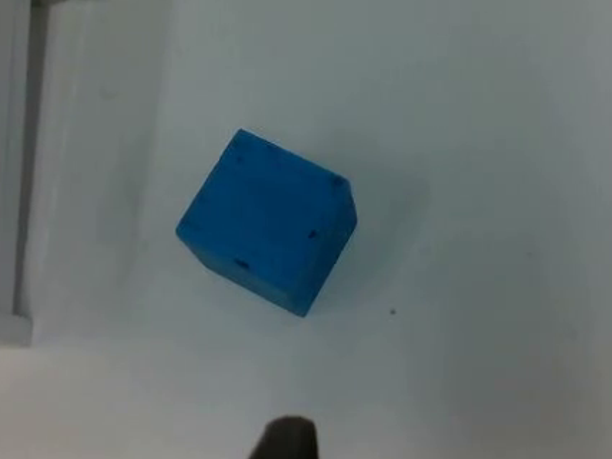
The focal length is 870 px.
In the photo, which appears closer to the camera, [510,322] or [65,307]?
[510,322]

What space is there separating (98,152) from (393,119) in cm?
13.5

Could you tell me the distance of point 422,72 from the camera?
0.398 metres

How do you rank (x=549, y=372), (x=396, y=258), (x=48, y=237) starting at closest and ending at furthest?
1. (x=549, y=372)
2. (x=396, y=258)
3. (x=48, y=237)

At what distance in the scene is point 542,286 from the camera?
355 millimetres

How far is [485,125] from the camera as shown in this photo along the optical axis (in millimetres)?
384

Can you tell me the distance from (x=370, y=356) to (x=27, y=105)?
0.201 m

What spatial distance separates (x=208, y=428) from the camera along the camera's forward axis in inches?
13.95

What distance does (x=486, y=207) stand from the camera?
371mm

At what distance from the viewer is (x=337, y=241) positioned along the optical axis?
0.356m

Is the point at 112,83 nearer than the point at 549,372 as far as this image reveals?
No

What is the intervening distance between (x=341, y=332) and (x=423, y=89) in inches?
4.64

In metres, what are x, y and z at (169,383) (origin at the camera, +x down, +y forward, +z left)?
(0.064, 0.363, 0.056)

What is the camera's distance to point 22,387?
0.371m

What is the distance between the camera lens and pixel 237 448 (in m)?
0.350

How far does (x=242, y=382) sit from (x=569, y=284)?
140 millimetres

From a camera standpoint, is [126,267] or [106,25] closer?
[126,267]

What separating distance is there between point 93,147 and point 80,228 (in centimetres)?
4.0

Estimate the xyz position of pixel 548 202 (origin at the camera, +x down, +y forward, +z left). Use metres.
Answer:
(-0.011, 0.368, -0.103)

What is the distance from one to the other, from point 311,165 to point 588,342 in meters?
0.131

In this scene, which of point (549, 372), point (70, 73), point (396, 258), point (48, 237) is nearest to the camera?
point (549, 372)

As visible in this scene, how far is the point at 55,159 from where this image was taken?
1.334ft

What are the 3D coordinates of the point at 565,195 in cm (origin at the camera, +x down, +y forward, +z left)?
(-1.4, 36.8, -11.1)
